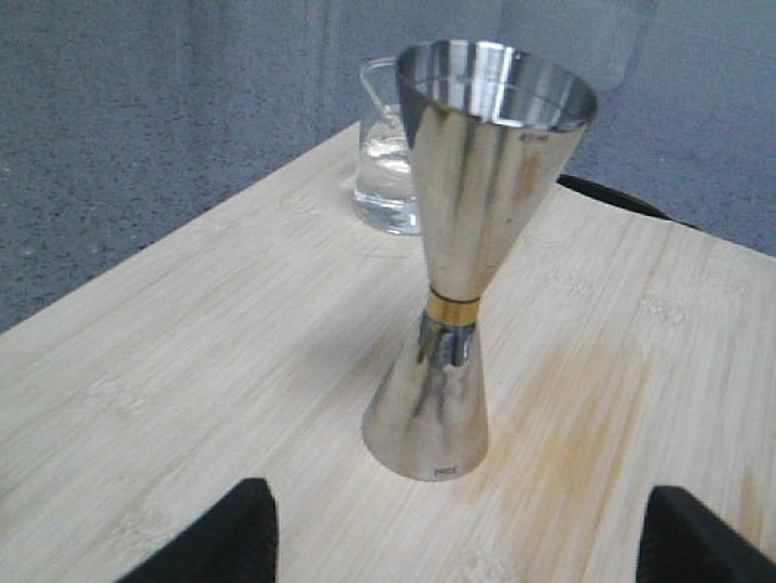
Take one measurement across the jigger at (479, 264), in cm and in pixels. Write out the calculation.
Real size ≈ 12.1 cm
Edge pixels: (459, 474), (500, 44)
Size in the image = √((500 - 459)² + (474 - 44)²) = 432 px
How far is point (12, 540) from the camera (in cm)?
17.7
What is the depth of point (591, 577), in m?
0.201
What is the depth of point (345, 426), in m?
0.228
